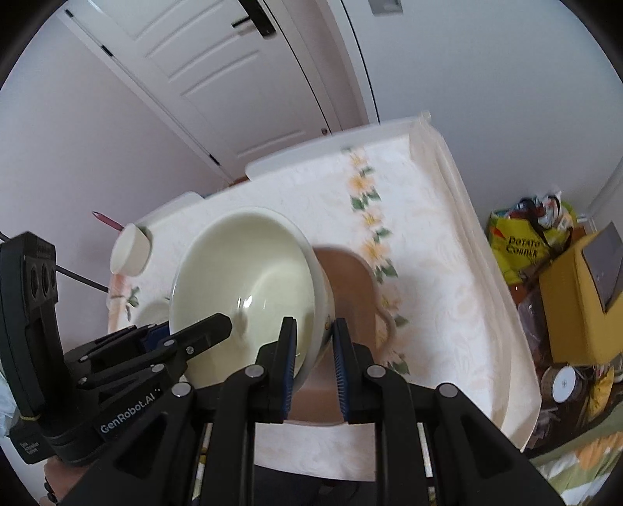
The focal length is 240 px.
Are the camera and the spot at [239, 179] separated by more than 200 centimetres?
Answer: Nope.
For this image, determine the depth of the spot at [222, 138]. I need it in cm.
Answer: 116.6 centimetres.
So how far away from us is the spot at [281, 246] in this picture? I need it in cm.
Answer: 15.9 centimetres.
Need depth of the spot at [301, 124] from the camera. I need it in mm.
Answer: 1125 millimetres.
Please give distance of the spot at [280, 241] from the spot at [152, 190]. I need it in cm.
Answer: 112.2 centimetres.
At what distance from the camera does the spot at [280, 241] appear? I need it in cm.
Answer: 15.7 centimetres.
